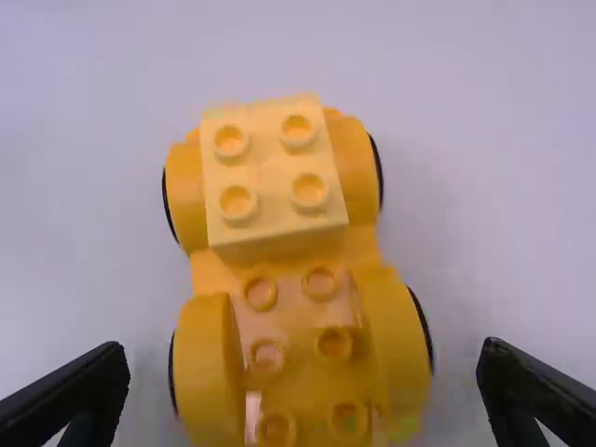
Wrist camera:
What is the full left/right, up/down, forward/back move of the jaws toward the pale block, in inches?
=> 0.3 inches to the left; 1.9 inches up; 0.7 inches forward
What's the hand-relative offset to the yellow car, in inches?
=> 0.1 inches to the left; 1.1 inches up; 0.4 inches forward
